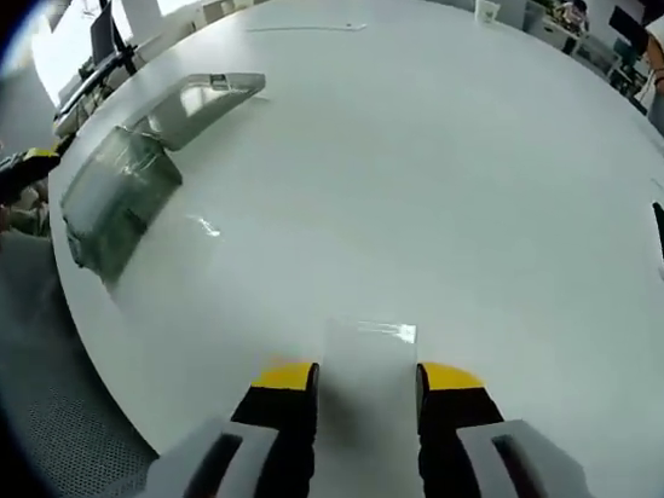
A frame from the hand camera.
pixel (565, 247) camera depth: 13 centimeters.
farther from lens, pixel (288, 186) or pixel (381, 258): Pixel (288, 186).
closer: pixel (560, 200) or pixel (541, 81): Pixel (560, 200).
pixel (146, 229) z distance from camera: 18 centimeters.
